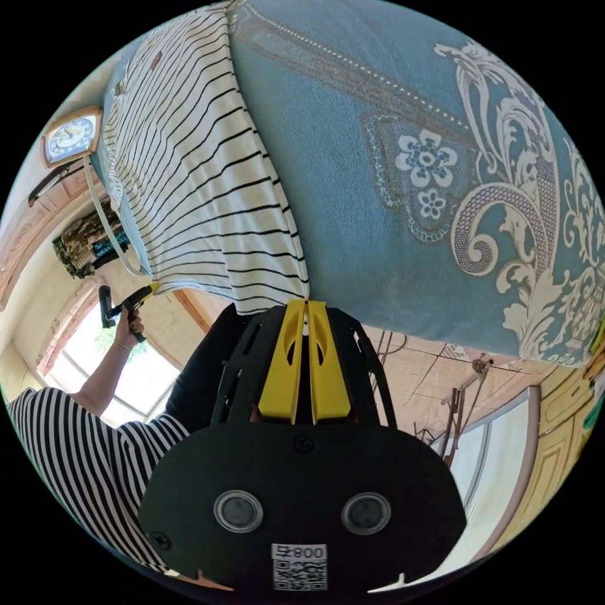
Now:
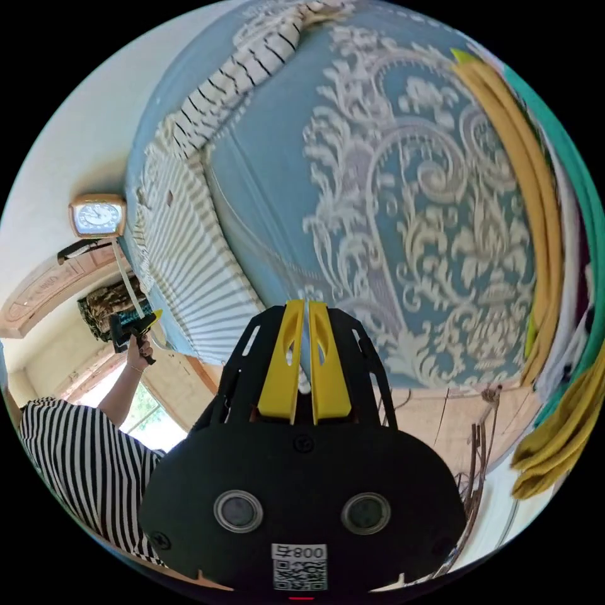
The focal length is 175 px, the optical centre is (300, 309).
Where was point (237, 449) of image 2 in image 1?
on the gripper
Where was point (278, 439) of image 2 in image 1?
on the gripper
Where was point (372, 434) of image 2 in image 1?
on the gripper
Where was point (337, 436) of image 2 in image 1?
on the gripper
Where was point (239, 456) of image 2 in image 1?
on the gripper
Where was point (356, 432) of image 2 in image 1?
on the gripper
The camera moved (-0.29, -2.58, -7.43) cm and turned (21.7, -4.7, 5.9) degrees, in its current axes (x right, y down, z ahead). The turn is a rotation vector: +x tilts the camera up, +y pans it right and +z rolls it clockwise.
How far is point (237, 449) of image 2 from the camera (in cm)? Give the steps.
Same point in image 1: it moves with the camera, so can't triangulate
Depth by eye ≈ 4.2 cm
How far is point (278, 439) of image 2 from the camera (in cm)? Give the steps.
Same point in image 1: it moves with the camera, so can't triangulate
Depth by eye ≈ 4.5 cm
